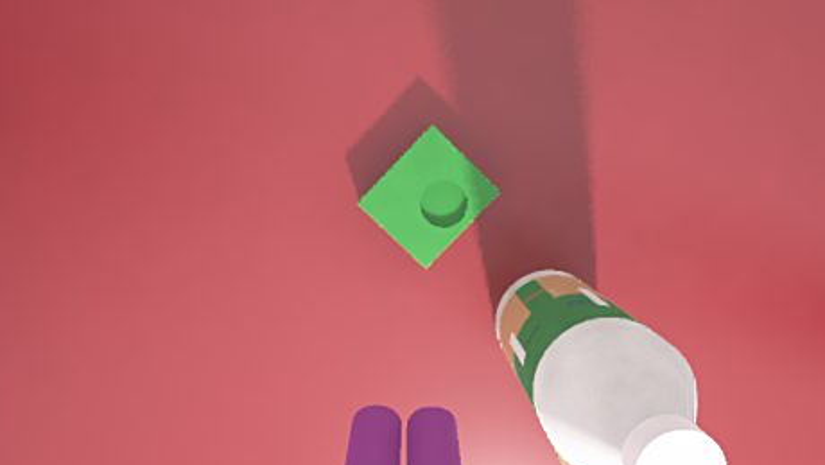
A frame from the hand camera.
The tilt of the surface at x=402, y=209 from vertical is 90°.
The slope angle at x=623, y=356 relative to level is 63°.
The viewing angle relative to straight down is 7°.
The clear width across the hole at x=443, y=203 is 0.027 m.
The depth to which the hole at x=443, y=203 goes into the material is 0.005 m.
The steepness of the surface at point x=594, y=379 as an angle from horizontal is 63°.
